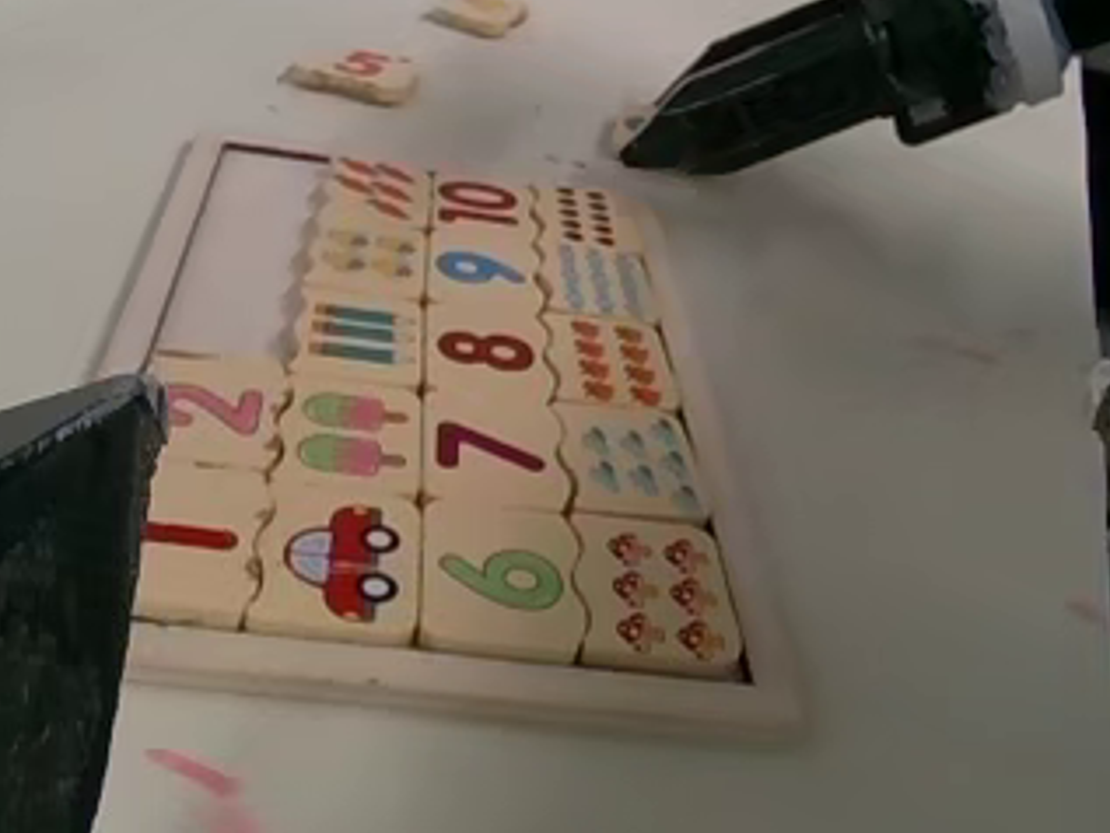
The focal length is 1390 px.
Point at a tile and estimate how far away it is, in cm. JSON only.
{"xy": [498, 596], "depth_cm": 23.5}
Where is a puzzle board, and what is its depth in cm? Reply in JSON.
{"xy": [446, 491], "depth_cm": 25.7}
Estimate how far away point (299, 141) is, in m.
0.383
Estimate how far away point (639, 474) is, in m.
0.274
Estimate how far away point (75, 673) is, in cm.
8.3
